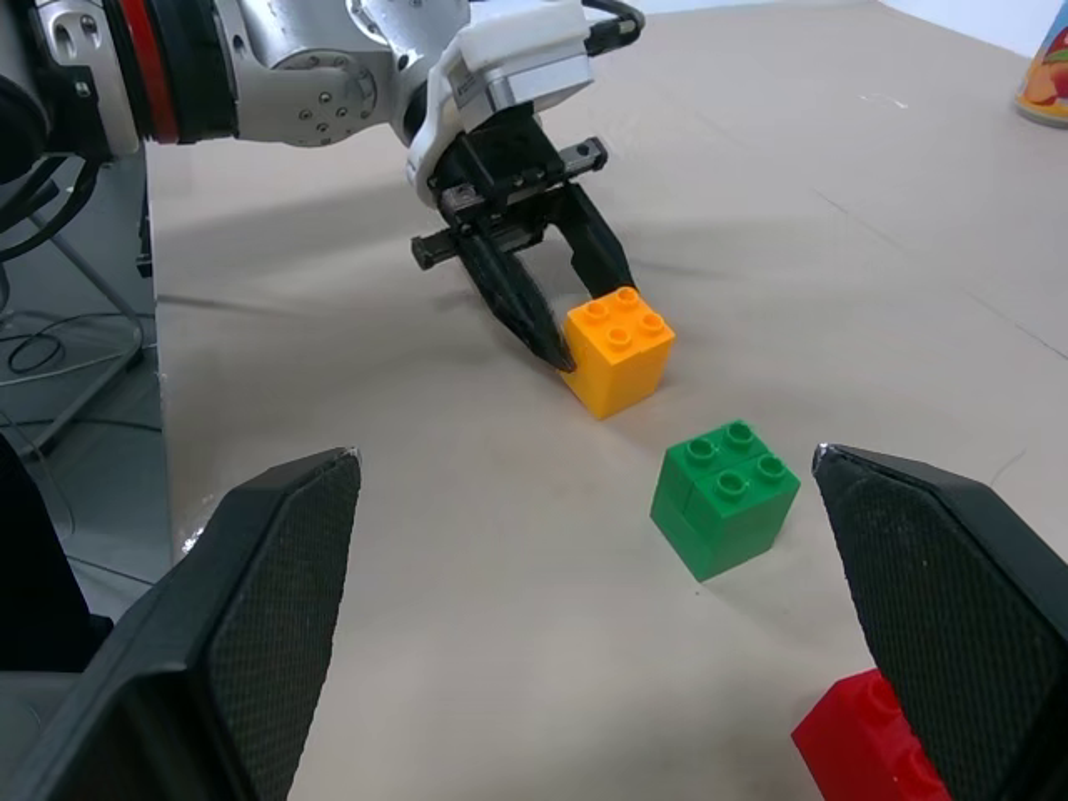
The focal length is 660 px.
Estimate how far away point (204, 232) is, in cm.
36.3
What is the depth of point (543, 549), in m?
0.218
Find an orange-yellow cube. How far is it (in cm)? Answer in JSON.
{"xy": [618, 337], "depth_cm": 24.5}
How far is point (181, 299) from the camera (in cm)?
32.0
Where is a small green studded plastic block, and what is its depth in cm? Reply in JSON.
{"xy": [725, 496], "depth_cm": 19.0}
